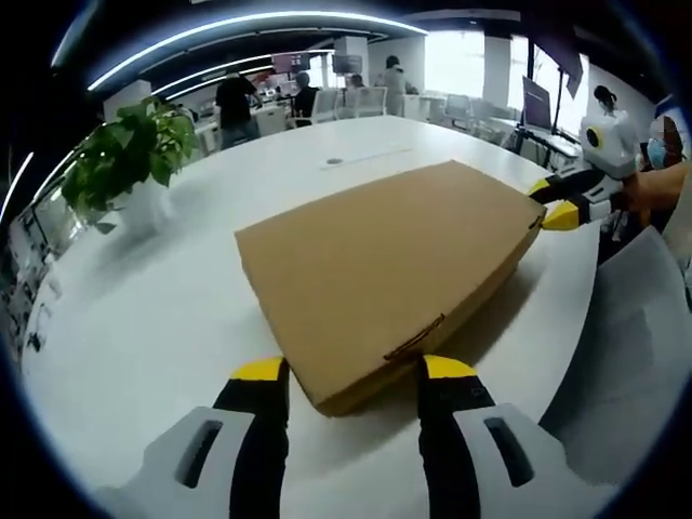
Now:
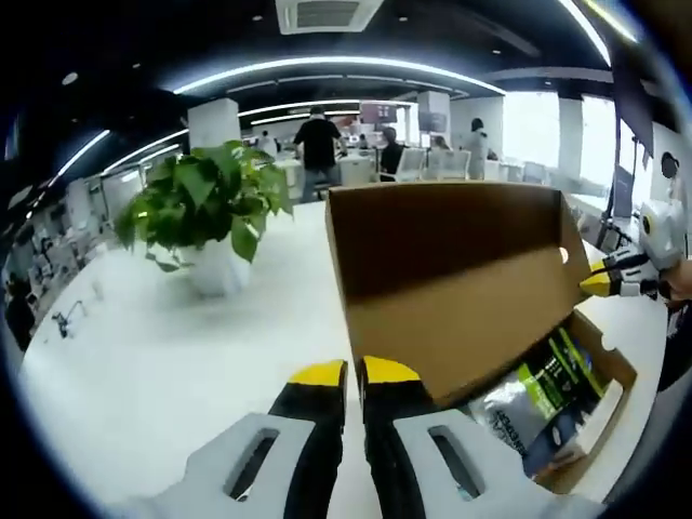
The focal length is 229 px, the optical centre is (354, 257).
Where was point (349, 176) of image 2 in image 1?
[266, 127]
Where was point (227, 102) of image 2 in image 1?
[140, 83]
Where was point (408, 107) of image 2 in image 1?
[324, 54]
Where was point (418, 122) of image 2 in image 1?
[333, 65]
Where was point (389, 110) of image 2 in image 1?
[302, 58]
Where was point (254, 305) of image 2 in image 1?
[176, 229]
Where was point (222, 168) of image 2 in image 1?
[139, 118]
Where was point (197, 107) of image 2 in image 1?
[111, 97]
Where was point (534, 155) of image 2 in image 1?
[457, 87]
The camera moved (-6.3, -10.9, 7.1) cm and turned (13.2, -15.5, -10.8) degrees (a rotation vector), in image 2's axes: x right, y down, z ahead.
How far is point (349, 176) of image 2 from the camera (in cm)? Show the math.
In image 1: (266, 127)
Lens distortion: too large to triangulate
Estimated depth ≈ 289.9 cm
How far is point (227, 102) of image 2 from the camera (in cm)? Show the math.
In image 1: (140, 83)
Lens distortion: too large to triangulate
Estimated depth ≈ 367.2 cm
